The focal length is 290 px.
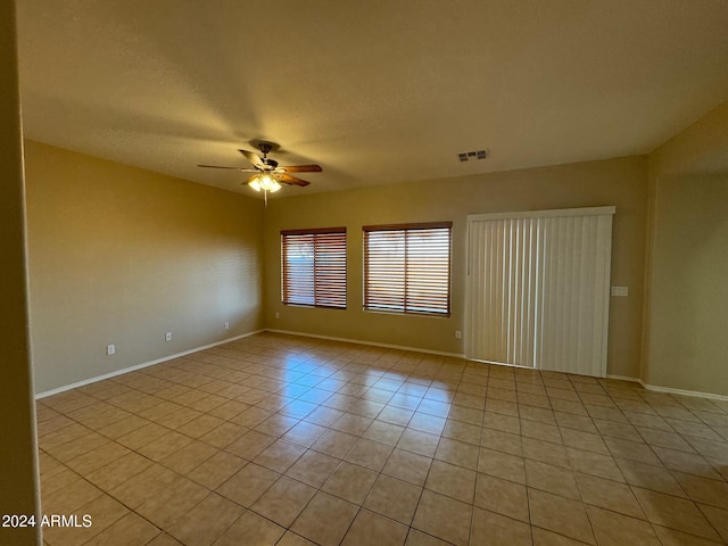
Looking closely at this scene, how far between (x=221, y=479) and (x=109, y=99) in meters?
3.04

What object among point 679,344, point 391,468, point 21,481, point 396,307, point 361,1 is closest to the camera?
point 21,481

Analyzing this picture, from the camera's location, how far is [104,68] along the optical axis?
1.92 meters

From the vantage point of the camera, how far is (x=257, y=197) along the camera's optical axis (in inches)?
229

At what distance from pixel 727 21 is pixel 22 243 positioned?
3.14 m

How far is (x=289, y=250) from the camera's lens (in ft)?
19.4

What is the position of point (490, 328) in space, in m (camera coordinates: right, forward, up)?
(1.86, 4.19, -0.81)

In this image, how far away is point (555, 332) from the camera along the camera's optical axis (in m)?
3.84

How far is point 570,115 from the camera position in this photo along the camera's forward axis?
8.23ft

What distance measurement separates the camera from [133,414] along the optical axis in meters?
2.84

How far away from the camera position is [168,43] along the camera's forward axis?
1.70m

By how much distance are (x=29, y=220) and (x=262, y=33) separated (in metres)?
3.59

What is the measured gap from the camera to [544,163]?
12.3 ft

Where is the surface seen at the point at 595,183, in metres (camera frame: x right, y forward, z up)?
(2.95, 3.64, 1.14)

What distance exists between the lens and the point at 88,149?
3.35 metres

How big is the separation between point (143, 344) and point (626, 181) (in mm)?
6771

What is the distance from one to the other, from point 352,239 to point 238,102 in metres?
3.09

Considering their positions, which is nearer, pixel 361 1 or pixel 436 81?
pixel 361 1

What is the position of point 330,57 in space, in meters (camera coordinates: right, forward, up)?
(-0.21, 1.81, 1.37)

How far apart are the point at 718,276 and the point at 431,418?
11.4ft

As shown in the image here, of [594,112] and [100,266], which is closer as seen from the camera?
[594,112]

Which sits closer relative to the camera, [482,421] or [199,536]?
[199,536]

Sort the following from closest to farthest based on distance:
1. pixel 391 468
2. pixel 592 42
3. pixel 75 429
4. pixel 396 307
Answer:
pixel 592 42, pixel 391 468, pixel 75 429, pixel 396 307
